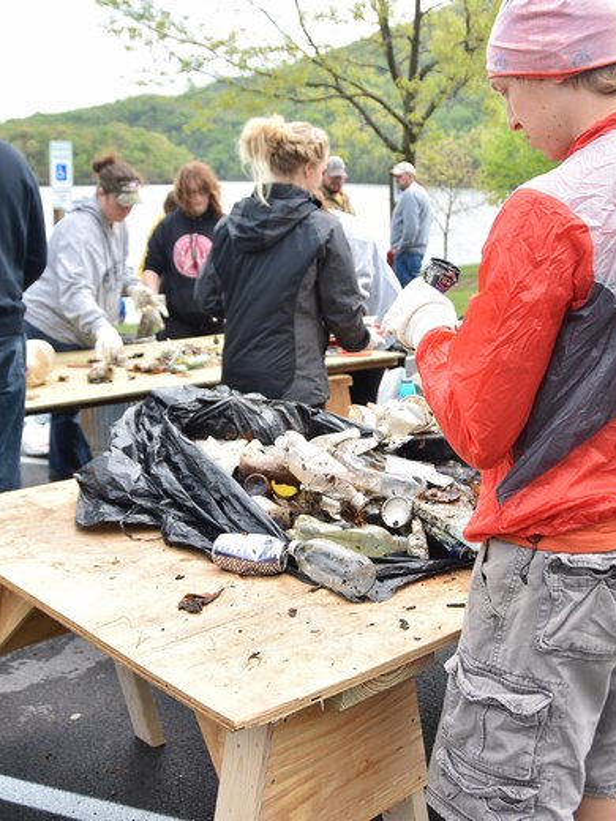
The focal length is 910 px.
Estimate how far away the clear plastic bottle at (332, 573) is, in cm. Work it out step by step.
Edge pixels: (288, 545), (374, 585)
Actual size ~ 20.0 cm
Size in pixels = sqrt((374 - 288)**2 + (585 - 545)**2) = 95 px
Distance = focal length * actual size / size in pixels = 910 * 20.0 / 95 = 191.6 cm
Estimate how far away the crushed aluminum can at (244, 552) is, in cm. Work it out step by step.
Edge pixels: (211, 555), (287, 555)
Actual size ~ 16.9 cm
Size in pixels = 287 - 211 = 76 px
Distance = focal length * actual size / size in pixels = 910 * 16.9 / 76 = 202.4 cm
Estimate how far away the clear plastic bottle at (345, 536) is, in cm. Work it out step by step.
Edge pixels: (294, 522), (408, 550)
Actual size ~ 26.5 cm
Size in pixels = sqrt((408 - 294)**2 + (550 - 522)**2) = 117 px
Distance = focal length * actual size / size in pixels = 910 * 26.5 / 117 = 206.1 cm
